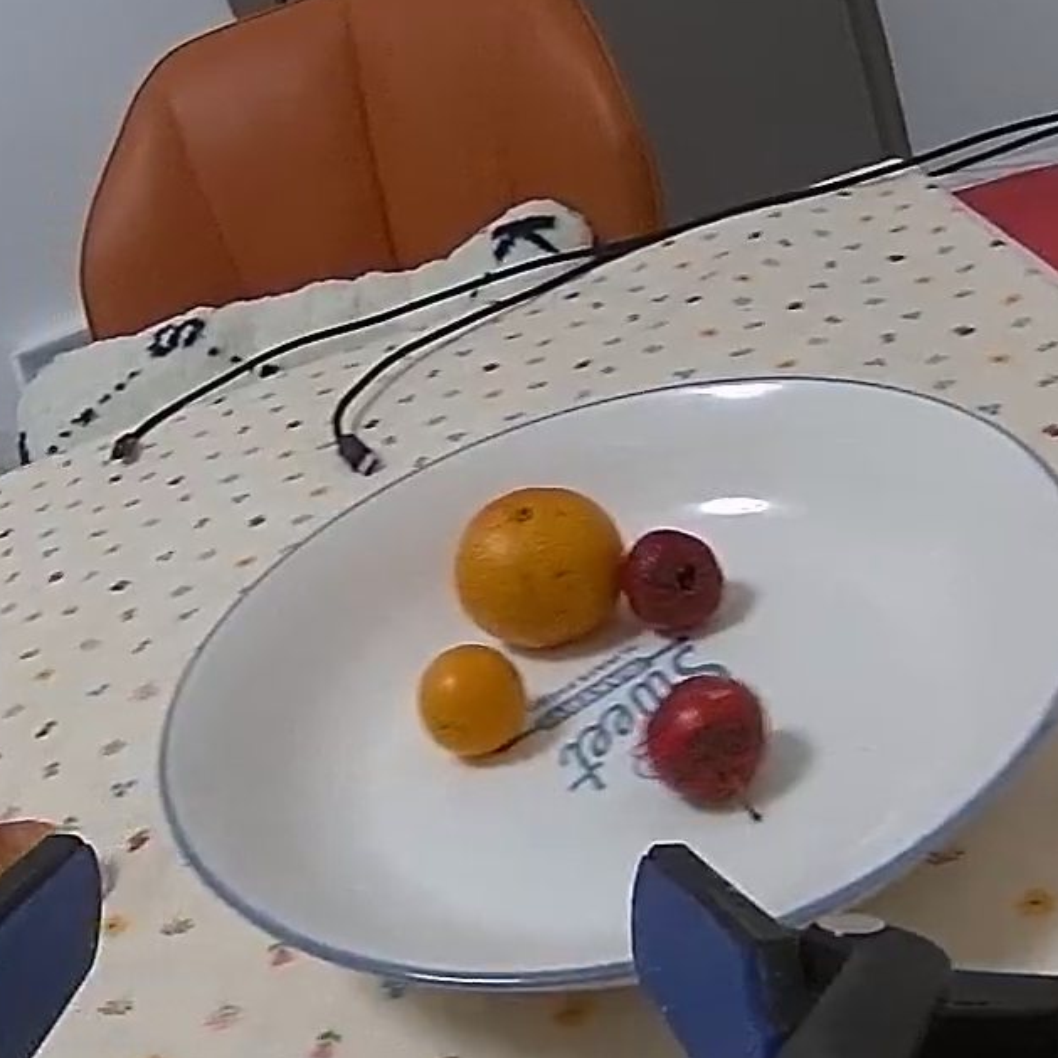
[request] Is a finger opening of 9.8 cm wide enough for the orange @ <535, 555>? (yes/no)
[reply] yes
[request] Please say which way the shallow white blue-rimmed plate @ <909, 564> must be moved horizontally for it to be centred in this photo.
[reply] left
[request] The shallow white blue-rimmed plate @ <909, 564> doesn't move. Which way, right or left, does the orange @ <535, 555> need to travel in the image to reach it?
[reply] right
